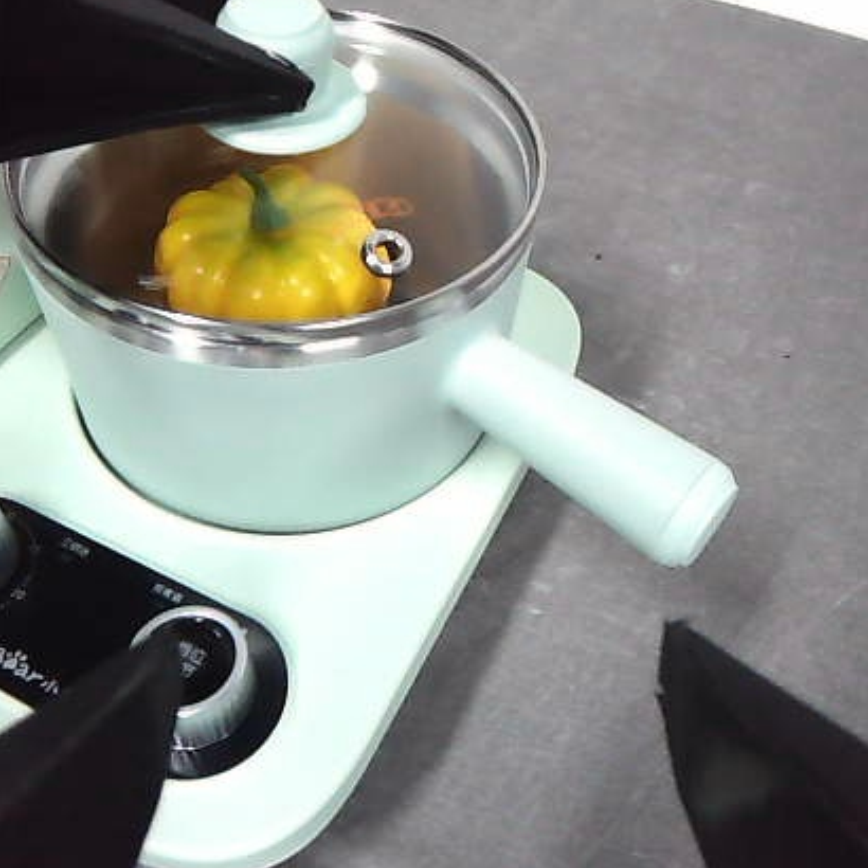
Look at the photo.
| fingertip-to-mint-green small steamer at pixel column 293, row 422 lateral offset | Left by 3.5 cm. |
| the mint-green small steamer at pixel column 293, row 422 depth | 26.4 cm. |
